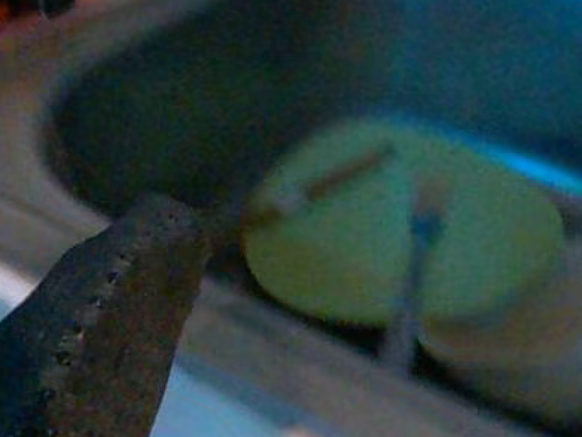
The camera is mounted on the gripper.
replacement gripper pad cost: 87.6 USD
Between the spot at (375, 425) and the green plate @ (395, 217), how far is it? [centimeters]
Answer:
29.6 cm
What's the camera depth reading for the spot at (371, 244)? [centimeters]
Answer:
42.5 cm
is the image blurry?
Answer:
Yes, quite blurry.
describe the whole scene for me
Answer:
The camera looks down into a metal sink in dim, bluish light, and the image is grainy and blurred. A pale yellow-green plate sits in the sink with a couple of long, thin objects across it, and part of another pale dish shows at the lower right. A dark gripper finger with a row of small dots reaches in from the lower left.
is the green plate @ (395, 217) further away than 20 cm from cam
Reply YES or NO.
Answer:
YES
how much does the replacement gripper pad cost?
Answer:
87.6 USD
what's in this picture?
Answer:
A blurry view of a metal sink holding a pale yellow-green plate with utensil-like objects over it, and a dark gripper finger at the lower left.
